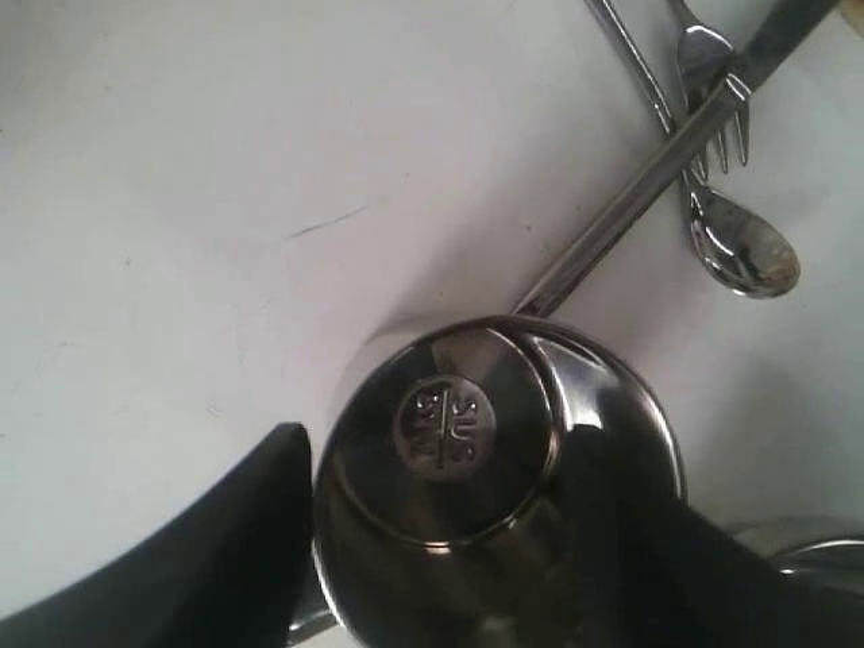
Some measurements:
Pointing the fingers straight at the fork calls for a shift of 94 millimeters to the right and 68 millimeters up.
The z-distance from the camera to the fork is 233 millimeters.
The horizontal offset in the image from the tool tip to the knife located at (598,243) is 56 millimeters to the right.
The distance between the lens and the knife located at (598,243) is 228 millimeters.
